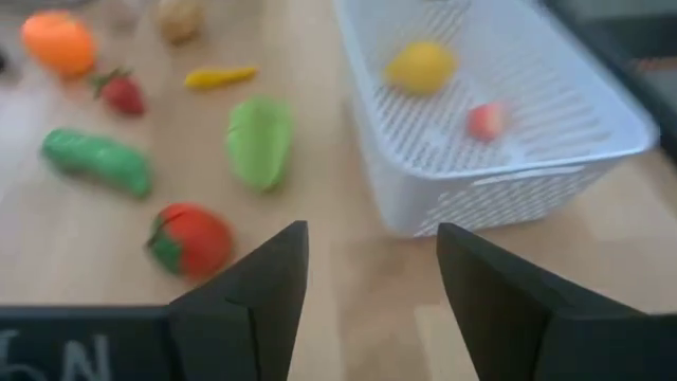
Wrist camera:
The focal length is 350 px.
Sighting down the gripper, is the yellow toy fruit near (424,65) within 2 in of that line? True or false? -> False.
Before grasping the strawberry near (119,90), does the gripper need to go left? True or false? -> True.
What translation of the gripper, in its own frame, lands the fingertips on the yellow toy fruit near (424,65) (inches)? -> Right 2.5 in, up 2.0 in and forward 8.6 in.
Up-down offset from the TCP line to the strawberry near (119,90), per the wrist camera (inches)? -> Up 1.3 in.
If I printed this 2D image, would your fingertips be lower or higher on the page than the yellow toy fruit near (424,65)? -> Lower.
